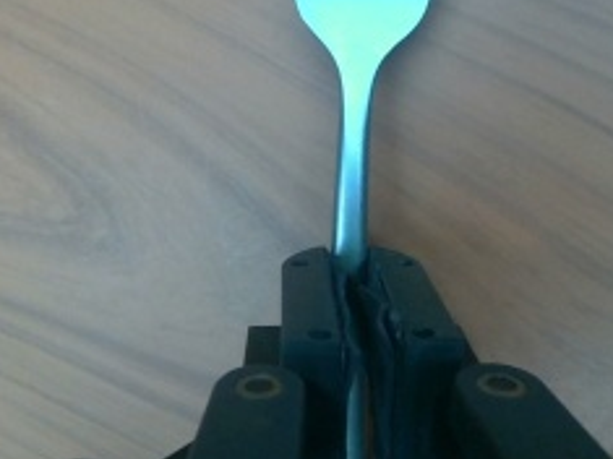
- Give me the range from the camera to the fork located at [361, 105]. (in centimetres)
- Looks like 9.0 cm.
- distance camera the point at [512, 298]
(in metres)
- I'd say 0.109 m.
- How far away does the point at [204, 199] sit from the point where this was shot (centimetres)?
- Roughly 11.9 cm from the viewpoint.
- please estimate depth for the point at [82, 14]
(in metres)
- Depth: 0.117 m.
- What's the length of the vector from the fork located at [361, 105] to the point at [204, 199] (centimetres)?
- The distance is about 4.3 cm.
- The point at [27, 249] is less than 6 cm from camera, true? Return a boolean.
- false
